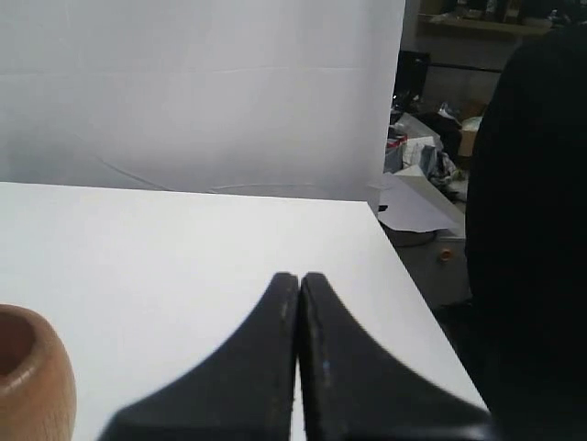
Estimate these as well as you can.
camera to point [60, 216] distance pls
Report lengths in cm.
60.0 centimetres
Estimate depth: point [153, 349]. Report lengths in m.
0.401 metres
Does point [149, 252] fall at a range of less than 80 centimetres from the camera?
Yes
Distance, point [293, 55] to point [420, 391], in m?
0.739 metres
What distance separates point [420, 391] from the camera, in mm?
64 millimetres
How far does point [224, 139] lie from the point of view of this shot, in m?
0.803 metres
